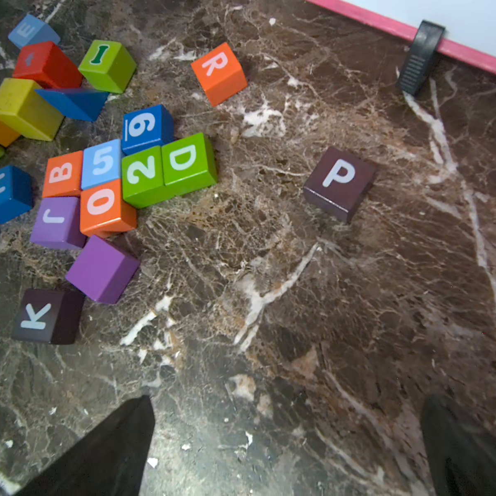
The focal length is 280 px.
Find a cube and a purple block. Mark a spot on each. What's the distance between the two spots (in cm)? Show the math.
Cube: pixel (108, 66), depth ≈ 21.1 cm
Purple block: pixel (56, 230), depth ≈ 18.1 cm
Gap across the image ≈ 11.9 cm
Depth gap = 21.1 - 18.1 = 3.0 cm
Straight-line distance = √(gap across the image² + depth gap²) = √(11.9² + 3.0²) = 12.3 cm
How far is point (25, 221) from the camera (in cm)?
21.0
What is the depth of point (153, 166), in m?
0.18
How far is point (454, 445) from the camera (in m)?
0.08
